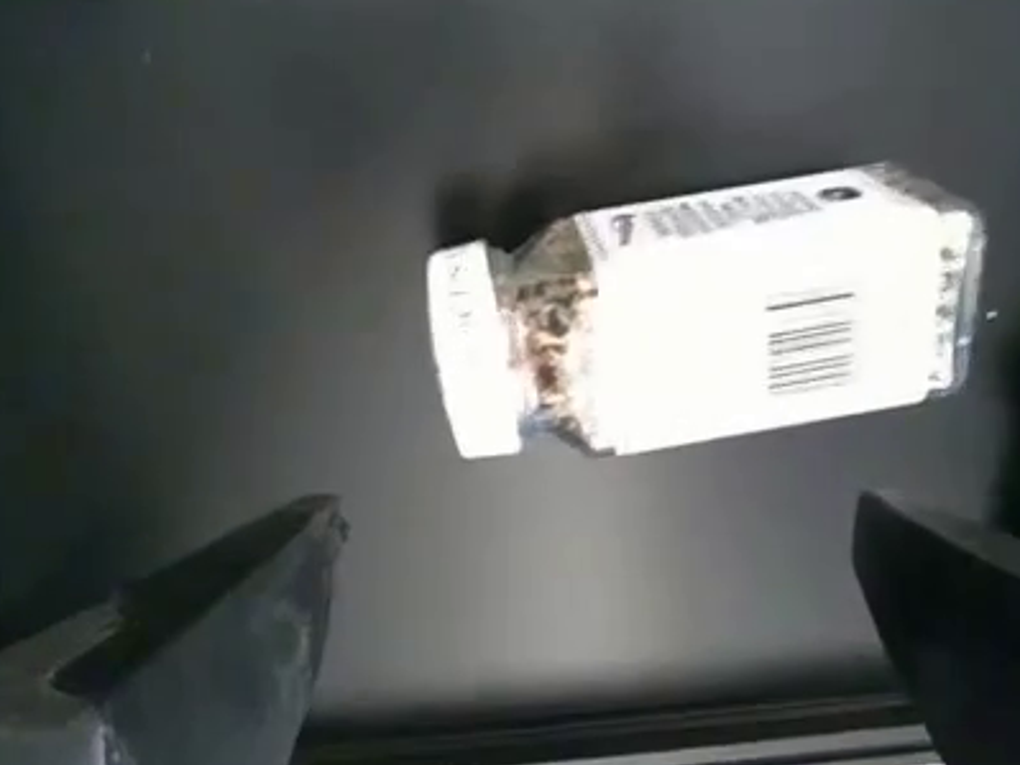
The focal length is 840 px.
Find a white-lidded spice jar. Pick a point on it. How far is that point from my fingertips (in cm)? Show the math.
Where the fingertips would meet: pixel (601, 533), depth ~ 10.9 cm
White-lidded spice jar: pixel (696, 318), depth ~ 16.7 cm
Ahead = object depth - fingertip depth = 16.7 - 10.9 = 5.8 cm
Right of the fingertips ~ 2.5 cm
Down from the fingertips ~ -3.3 cm
Total distance = sqrt(ahead**2 + right**2 + down**2) = sqrt(5.8**2 + 2.5**2 + (-3.3)**2) = 7.1 cm
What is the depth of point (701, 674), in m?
0.28
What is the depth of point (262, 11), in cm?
17.3
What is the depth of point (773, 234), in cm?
16.6
